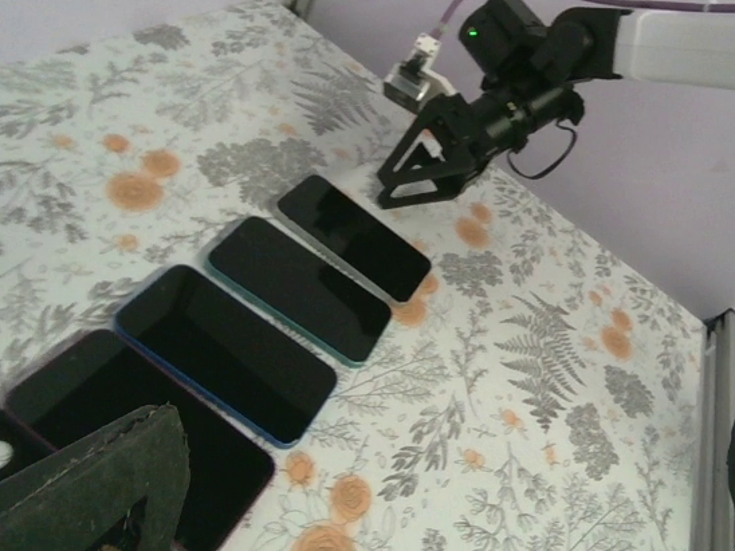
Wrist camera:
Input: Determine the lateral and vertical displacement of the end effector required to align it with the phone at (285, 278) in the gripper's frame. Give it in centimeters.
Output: To center the phone at (285, 278) on the tool axis, the gripper moves 13.5 centimeters to the left and 15.8 centimeters down.
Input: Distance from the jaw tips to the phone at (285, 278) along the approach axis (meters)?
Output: About 0.327 meters.
